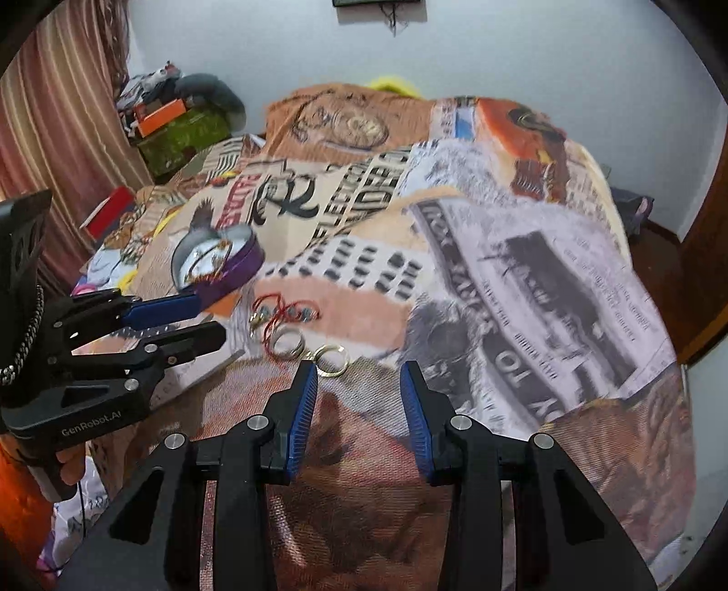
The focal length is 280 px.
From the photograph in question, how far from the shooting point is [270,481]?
6.3cm

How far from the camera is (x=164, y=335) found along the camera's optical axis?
0.126 meters

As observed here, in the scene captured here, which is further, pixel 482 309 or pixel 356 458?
pixel 482 309

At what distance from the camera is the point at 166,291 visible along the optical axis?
0.267 metres

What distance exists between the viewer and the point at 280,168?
51.5cm

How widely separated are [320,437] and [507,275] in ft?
0.612

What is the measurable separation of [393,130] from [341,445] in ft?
2.081

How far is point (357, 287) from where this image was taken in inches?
7.54

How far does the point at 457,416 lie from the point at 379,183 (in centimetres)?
30.3

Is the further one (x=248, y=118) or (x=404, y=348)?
(x=248, y=118)

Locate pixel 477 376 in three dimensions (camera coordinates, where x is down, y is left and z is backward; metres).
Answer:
(0.044, -0.072, -0.150)

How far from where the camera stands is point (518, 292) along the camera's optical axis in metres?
0.196

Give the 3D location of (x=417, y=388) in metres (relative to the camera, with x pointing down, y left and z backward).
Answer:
(0.032, -0.023, -0.099)

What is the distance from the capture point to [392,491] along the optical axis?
9.6cm

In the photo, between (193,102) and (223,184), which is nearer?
(223,184)

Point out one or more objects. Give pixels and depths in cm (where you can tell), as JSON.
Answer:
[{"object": "gold ring", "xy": [332, 359]}, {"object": "curtain", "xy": [59, 137]}, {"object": "tin", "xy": [237, 266], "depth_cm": 24.9}]

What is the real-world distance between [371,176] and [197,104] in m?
1.519

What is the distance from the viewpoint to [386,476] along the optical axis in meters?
0.104
